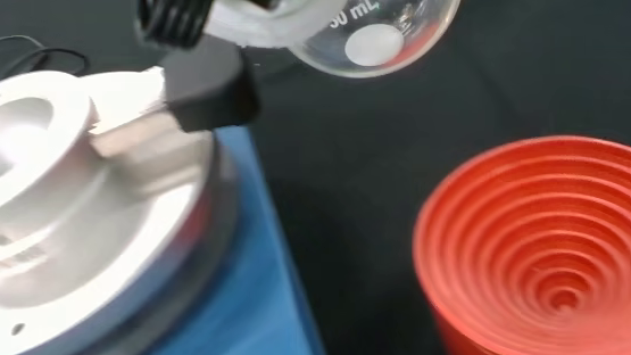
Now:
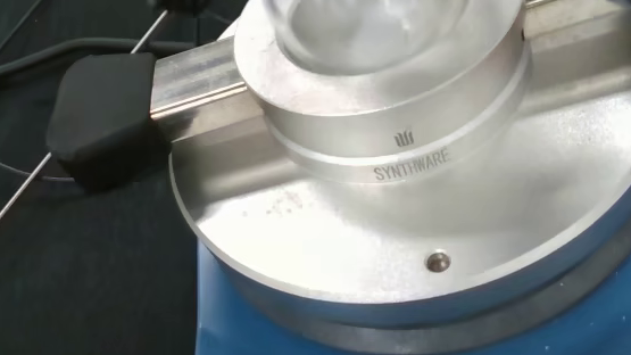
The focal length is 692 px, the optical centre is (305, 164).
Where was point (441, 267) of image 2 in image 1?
[19, 334]
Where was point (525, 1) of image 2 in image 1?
[91, 131]
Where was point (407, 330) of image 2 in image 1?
out of view
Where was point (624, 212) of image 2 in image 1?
[163, 276]
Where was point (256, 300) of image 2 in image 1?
out of view
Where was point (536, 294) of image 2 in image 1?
[109, 345]
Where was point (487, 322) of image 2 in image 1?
out of view
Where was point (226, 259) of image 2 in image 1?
out of view
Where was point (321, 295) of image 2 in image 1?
out of view
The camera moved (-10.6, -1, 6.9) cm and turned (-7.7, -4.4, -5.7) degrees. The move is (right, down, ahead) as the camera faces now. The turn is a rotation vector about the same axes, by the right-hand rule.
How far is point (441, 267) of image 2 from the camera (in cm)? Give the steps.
Same point in image 1: (19, 334)
Lens distortion: small
Without the rotation = (19, 334) rotated by (7.7, 4.4, 5.7) degrees = (74, 210)
Disparity in x = 74 - 441 = -367 px
Pixels from centre = 74 - 305 = -231 px
Depth = (focal length × move right - pixels from centre × move ahead) / disparity = (692 × (-10.6) - (-231) × 6.9) / (-367) = (-7335.2 - (-1593.9)) / (-367) = -5741.3 / (-367) = 15.6 cm
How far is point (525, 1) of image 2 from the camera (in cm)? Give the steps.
Same point in image 1: (91, 131)
Lens distortion: small
Without the rotation = (91, 131) rotated by (7.7, 4.4, 5.7) degrees = (154, 20)
Disparity in x = 154 - 525 = -371 px
Pixels from centre = 154 - 305 = -151 px
Depth = (focal length × move right - pixels from centre × move ahead) / disparity = (692 × (-10.6) - (-151) × 6.9) / (-371) = (-7335.2 - (-1041.9)) / (-371) = -6293.3 / (-371) = 17.0 cm
